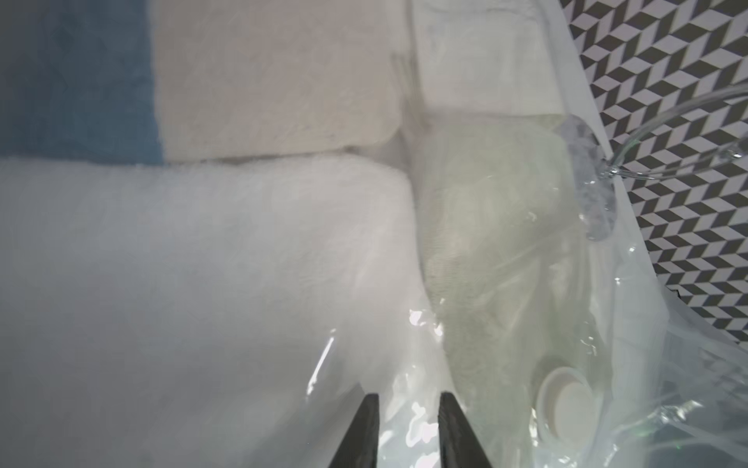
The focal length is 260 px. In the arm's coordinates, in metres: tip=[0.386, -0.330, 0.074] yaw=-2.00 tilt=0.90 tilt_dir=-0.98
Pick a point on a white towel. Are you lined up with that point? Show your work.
White towel: at (202, 263)
Where the gripper would land, going straight down: (360, 381)
Error right in the picture ≈ -0.063 m
Error up in the picture ≈ 0.042 m
Picture right, in the arm's axes = (cos(yaw), sin(yaw)) = (cos(-2.00), sin(-2.00)) = (-0.416, -0.909)
Picture up, in the arm's axes = (-sin(yaw), cos(yaw)) = (0.909, -0.416)
Move = error right × picture right + error up × picture up = -0.063 × (-0.416, -0.909) + 0.042 × (0.909, -0.416) = (0.064, 0.040) m
Goal = tip + move = (0.386, -0.330) + (0.064, 0.040) = (0.450, -0.290) m
Distance to move = √(0.064² + 0.040²) = 0.075 m
Lined up (within 0.02 m)? 0.075 ≥ 0.02, so no
